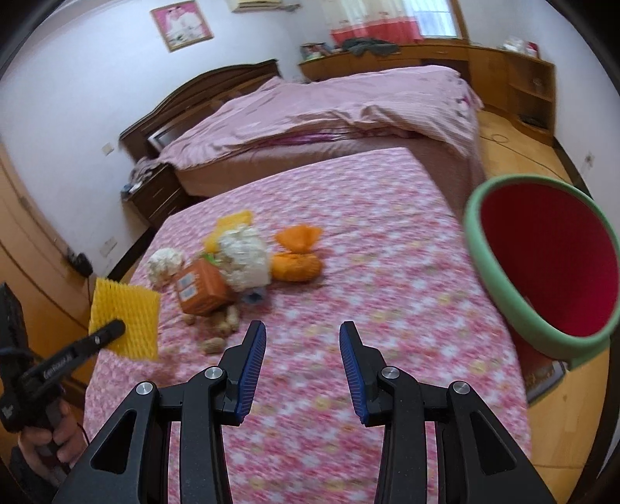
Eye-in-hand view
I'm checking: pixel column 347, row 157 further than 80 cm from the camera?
No
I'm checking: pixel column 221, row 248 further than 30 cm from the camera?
No
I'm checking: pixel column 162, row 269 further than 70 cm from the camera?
No
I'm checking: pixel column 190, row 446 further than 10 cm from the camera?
No
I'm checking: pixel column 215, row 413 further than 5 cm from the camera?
Yes
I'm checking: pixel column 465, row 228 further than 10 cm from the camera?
Yes
